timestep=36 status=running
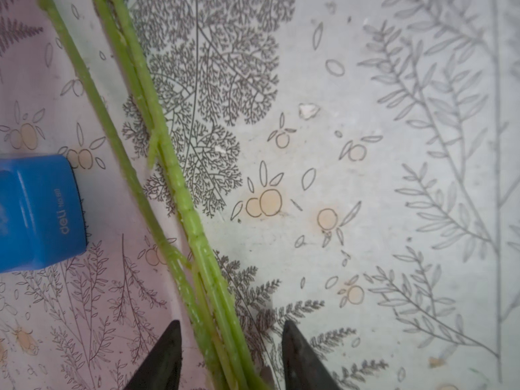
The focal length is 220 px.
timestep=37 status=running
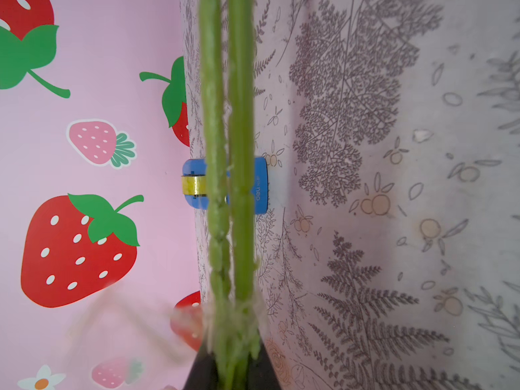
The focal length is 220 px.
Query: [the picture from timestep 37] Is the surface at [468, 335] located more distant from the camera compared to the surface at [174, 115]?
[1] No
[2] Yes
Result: 1
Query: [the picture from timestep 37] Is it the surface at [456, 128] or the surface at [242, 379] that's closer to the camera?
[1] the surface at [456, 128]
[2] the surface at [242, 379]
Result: 2
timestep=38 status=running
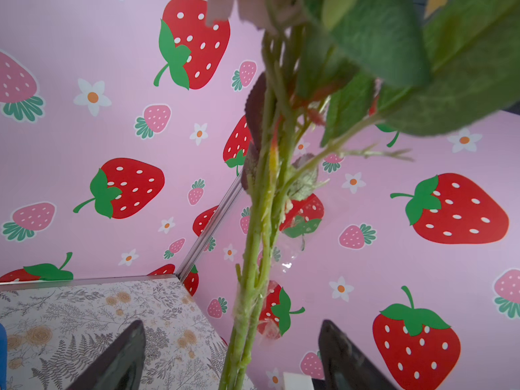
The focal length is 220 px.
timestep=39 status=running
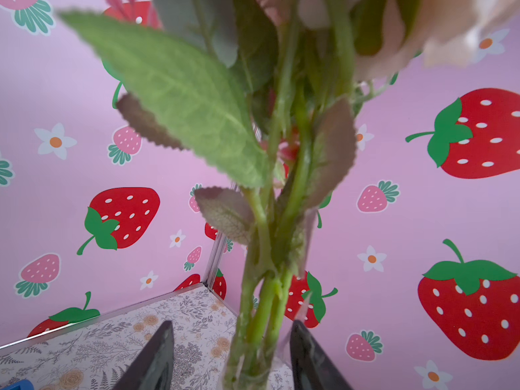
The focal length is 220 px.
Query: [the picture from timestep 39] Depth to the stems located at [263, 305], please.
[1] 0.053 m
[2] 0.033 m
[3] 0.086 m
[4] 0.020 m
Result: 3
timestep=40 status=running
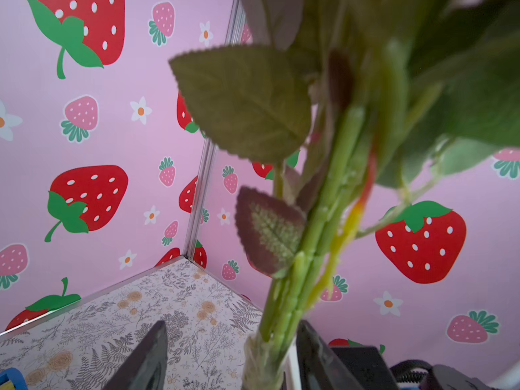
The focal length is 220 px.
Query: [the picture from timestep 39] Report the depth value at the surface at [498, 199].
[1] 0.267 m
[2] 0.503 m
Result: 2
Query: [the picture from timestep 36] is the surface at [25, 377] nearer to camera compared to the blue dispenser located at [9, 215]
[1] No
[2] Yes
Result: 1
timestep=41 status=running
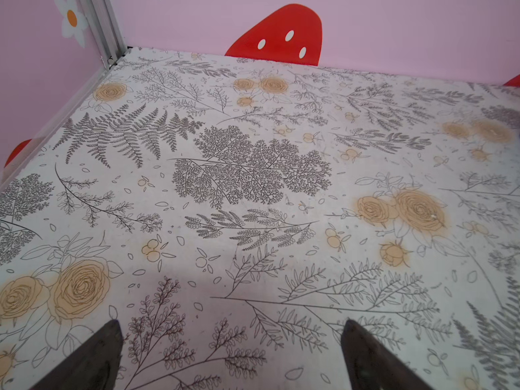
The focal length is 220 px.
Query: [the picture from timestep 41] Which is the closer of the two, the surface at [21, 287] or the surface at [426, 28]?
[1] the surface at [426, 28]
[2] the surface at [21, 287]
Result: 2
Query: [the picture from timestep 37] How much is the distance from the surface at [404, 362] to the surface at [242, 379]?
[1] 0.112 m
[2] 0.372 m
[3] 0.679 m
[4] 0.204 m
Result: 1
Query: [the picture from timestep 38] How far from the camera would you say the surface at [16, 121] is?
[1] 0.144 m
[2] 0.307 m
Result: 2
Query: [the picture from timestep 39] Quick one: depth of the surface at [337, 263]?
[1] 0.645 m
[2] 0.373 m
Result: 1
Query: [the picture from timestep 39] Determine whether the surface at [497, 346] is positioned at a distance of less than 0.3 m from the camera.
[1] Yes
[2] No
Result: 2
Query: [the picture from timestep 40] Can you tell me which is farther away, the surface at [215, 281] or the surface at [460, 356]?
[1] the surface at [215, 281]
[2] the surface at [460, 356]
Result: 1
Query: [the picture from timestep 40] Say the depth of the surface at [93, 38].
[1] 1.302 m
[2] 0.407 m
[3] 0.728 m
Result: 2
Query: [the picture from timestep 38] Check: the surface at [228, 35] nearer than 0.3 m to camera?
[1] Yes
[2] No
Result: 2
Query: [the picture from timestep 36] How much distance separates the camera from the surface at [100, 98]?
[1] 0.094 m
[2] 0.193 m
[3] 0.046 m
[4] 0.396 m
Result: 1
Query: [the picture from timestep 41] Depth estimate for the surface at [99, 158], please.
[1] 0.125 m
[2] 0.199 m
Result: 2
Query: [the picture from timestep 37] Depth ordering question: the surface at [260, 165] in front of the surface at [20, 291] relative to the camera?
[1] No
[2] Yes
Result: 2
